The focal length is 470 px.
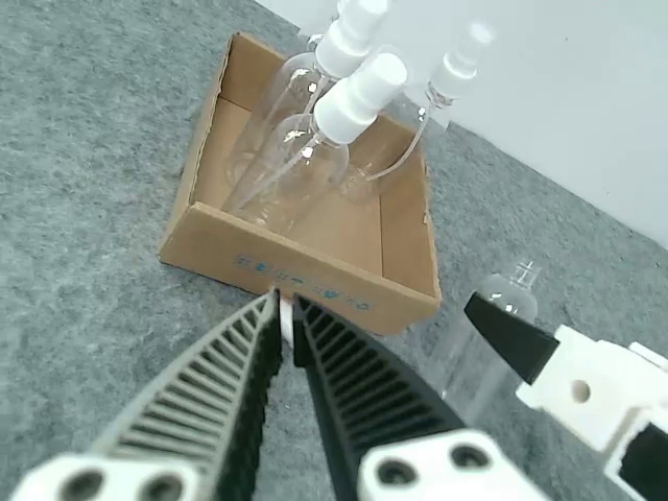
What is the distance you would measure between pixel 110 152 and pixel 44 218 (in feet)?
0.190

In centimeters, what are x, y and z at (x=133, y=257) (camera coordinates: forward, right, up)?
(25.1, -10.6, -0.1)

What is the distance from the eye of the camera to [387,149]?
14.27 inches

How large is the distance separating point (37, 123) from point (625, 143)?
54.1 cm

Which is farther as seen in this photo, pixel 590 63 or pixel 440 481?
pixel 590 63

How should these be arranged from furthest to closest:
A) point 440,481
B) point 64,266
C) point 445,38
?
point 445,38 > point 64,266 > point 440,481

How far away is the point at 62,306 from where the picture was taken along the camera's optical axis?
22.3 cm

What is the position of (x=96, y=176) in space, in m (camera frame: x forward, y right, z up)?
(0.264, -0.132, 0.044)

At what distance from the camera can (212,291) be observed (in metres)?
0.265

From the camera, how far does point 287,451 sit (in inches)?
9.54

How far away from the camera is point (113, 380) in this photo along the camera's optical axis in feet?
0.713

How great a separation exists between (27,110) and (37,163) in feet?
0.125

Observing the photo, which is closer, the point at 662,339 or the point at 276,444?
the point at 276,444

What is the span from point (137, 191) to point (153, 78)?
9.6 cm

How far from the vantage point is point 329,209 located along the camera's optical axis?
1.181ft

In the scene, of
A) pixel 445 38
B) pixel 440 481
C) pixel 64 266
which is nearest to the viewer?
pixel 440 481

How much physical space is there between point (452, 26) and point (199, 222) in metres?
0.331

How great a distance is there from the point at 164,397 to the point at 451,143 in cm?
45.6

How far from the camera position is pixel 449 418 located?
0.298 feet

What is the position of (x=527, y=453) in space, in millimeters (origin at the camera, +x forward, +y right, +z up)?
(321, 132, -134)

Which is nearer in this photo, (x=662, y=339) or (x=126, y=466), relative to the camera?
(x=126, y=466)

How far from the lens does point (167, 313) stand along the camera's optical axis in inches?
9.63

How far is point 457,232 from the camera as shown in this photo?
420 millimetres
